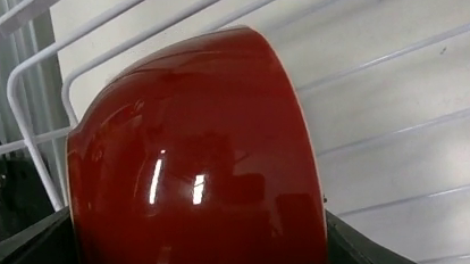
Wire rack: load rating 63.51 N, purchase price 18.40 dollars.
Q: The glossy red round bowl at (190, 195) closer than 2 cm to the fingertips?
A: no
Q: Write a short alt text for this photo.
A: Close-up of a glossy red rounded piece of dishware by a white wire rack.
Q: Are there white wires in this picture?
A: Yes, there are.
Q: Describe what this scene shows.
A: A shiny, dark red rounded object, which looks like a bowl or cup, fills much of the view. It is up against a white wire rack with a pale surface behind the wires. Dark shapes that look like parts of a gripper show at the bottom edge.
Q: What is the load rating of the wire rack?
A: 63.51 N
